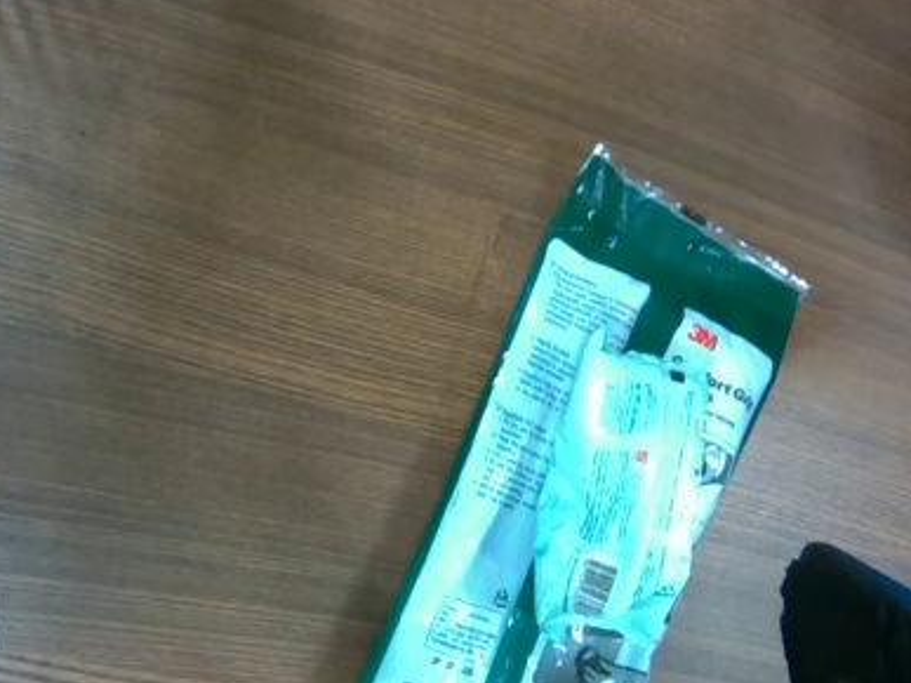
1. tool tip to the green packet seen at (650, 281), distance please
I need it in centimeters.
About 27.5 centimeters
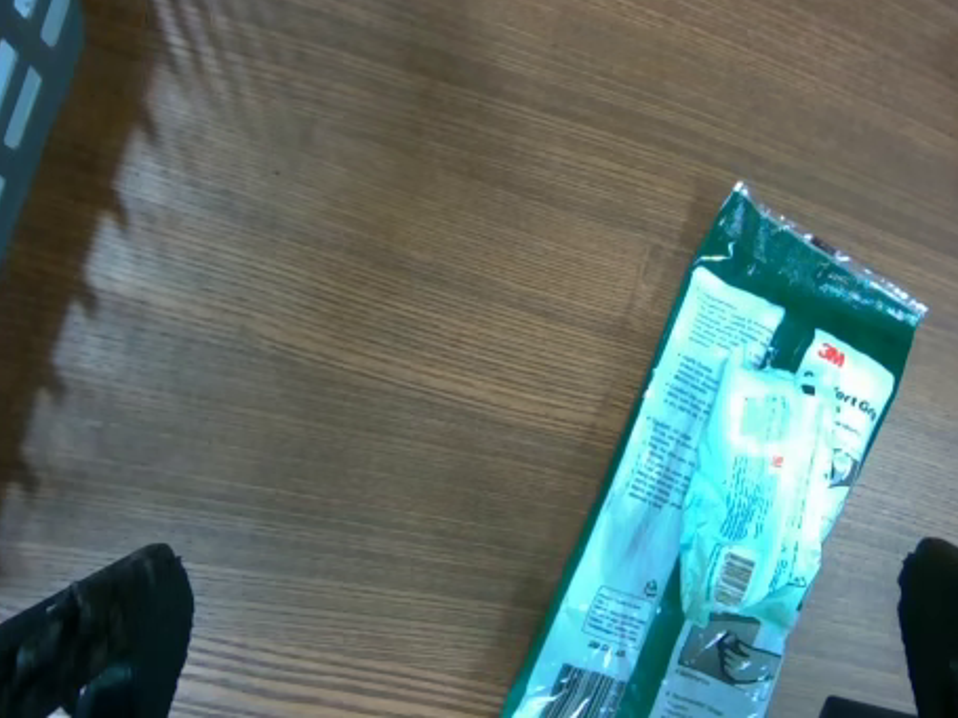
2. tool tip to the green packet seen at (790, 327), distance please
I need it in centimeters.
About 27.5 centimeters
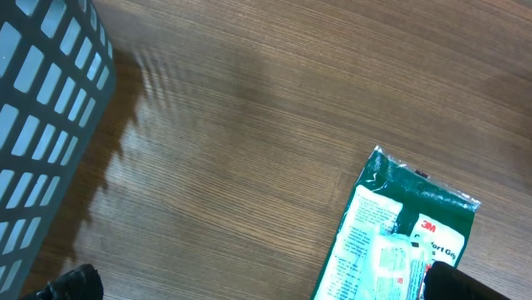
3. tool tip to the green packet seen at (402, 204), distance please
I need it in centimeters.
About 27.1 centimeters
